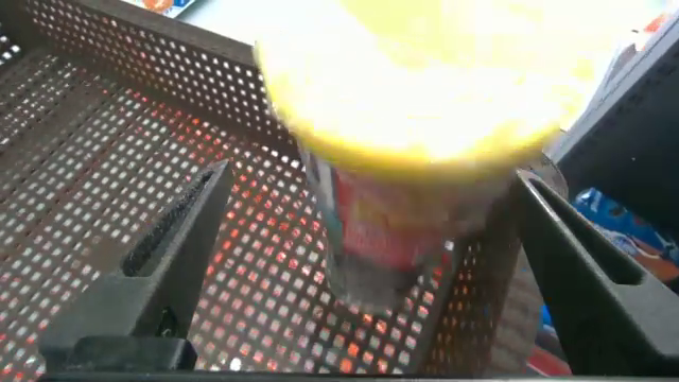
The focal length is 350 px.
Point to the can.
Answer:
(408, 149)

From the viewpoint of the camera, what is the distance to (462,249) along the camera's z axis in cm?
27.3

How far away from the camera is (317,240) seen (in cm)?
28.6

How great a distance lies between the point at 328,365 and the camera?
0.24 meters

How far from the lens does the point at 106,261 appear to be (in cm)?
27.9

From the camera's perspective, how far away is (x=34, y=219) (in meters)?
0.30

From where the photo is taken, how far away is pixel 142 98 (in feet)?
1.17

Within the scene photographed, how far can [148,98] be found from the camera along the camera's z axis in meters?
0.36

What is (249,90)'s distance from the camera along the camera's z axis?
0.944ft
